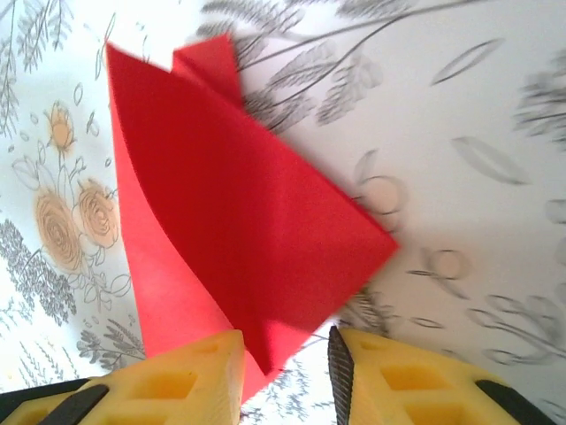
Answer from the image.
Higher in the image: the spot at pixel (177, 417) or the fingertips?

The fingertips are higher in the image.

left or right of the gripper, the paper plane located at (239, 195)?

Left, I think.

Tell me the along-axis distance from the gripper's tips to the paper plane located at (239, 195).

Close to 1.3 centimetres.

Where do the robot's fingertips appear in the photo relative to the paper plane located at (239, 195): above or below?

In the photo, the robot's fingertips are below the paper plane located at (239, 195).

